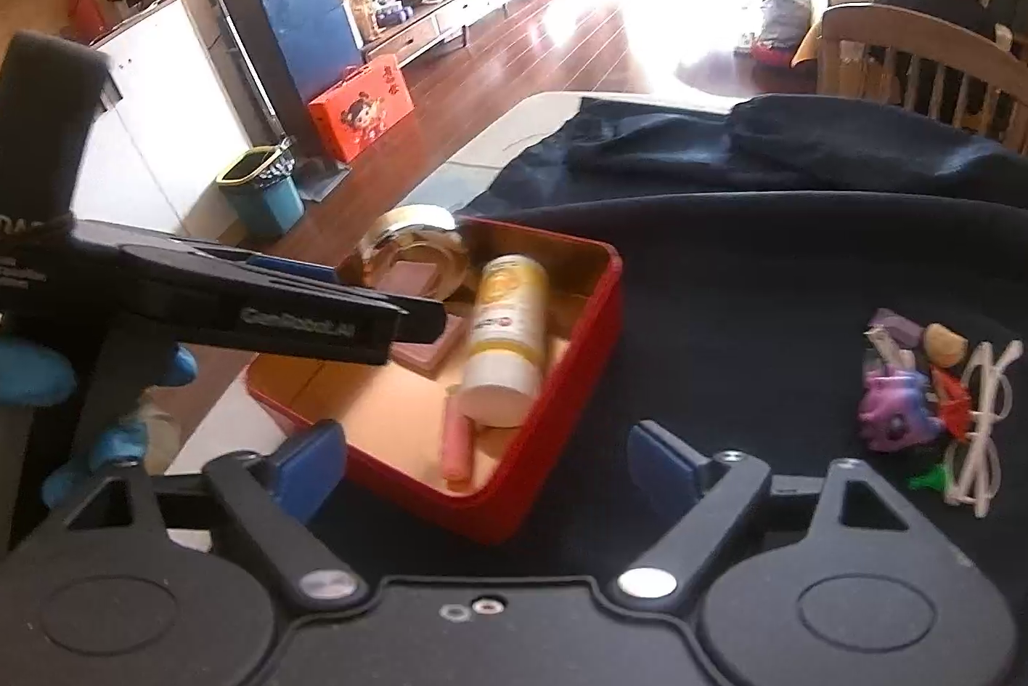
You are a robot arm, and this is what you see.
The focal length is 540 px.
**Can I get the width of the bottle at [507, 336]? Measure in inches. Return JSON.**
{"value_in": 1.7}

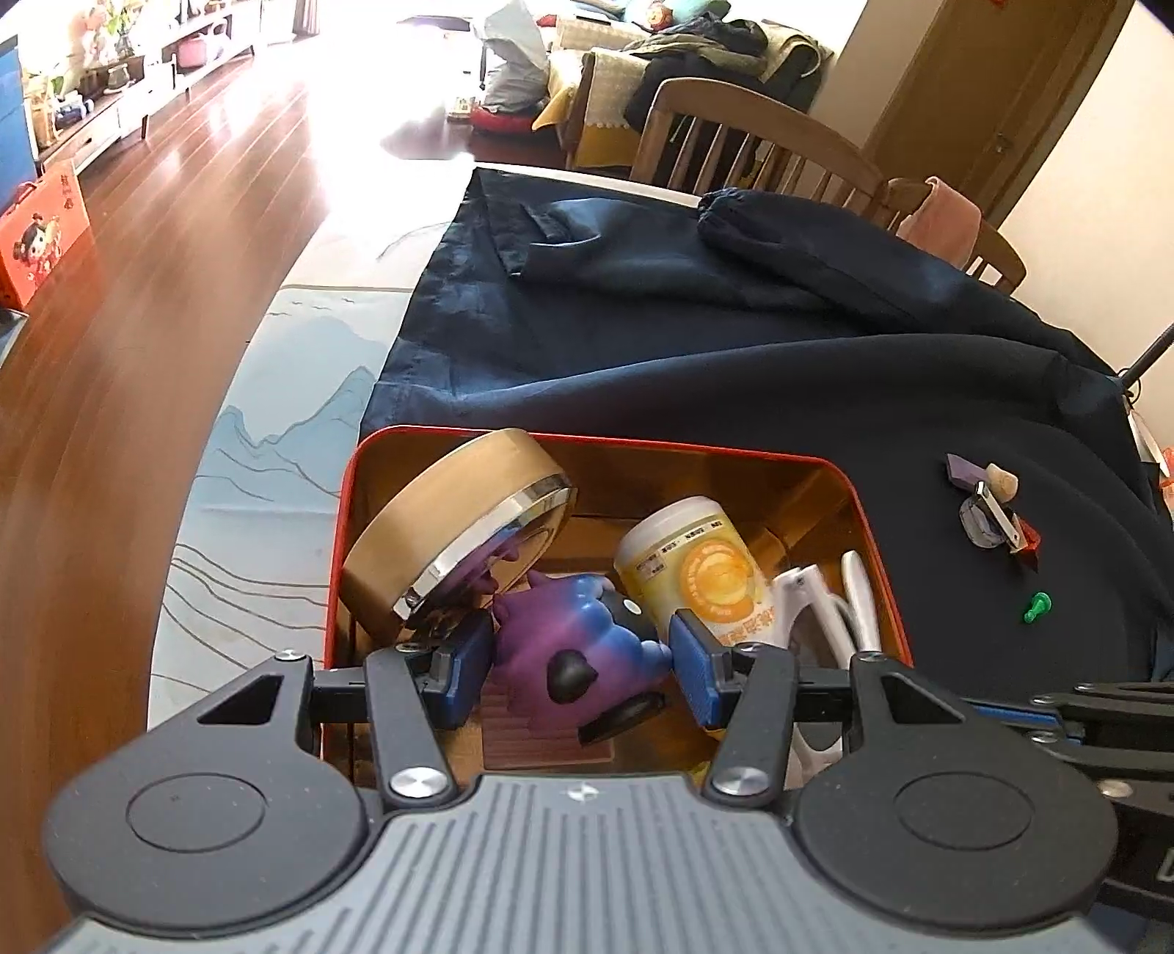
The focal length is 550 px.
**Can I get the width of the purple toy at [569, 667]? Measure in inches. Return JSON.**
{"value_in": 1.7}

